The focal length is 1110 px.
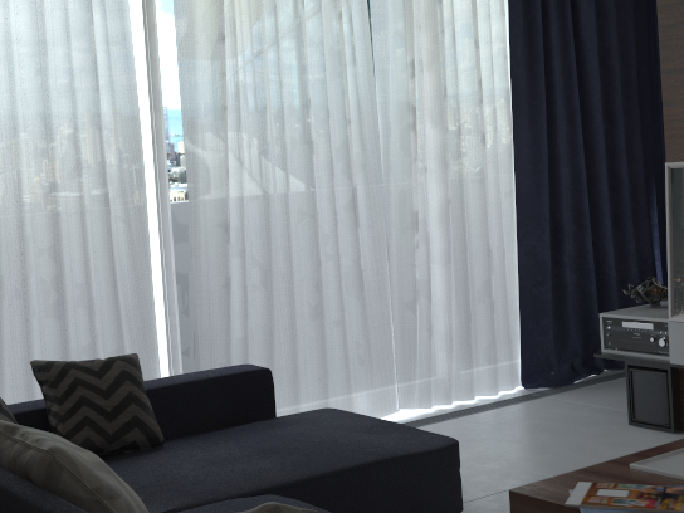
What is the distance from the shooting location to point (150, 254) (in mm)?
4876

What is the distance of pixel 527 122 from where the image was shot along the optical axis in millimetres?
6174

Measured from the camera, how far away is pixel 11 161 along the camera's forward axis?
14.7 feet

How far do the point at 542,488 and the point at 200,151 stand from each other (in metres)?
2.44

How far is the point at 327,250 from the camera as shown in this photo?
542cm

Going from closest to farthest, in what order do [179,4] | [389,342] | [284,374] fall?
[179,4], [284,374], [389,342]

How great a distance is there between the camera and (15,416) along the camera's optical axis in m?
3.86

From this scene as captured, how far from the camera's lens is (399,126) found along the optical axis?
566cm

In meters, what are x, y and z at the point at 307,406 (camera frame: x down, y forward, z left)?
(0.72, 5.38, 0.17)

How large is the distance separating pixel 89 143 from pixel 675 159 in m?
2.56

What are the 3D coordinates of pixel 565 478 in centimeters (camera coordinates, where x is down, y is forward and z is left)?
(64, 329, -64)

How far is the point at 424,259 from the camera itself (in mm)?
5762

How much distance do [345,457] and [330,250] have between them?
178 centimetres

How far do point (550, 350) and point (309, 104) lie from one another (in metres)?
2.06

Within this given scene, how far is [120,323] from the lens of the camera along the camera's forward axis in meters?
4.75

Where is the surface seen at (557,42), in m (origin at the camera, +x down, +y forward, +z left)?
(-1.21, 6.30, -1.21)

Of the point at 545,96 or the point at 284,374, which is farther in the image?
the point at 545,96

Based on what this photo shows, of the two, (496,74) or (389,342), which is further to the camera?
(496,74)

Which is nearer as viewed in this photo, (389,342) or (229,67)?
(229,67)

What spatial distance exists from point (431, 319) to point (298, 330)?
81 cm

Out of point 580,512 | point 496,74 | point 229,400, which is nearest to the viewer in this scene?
point 580,512

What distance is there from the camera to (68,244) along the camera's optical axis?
4.68 m

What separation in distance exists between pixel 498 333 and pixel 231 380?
7.06 feet
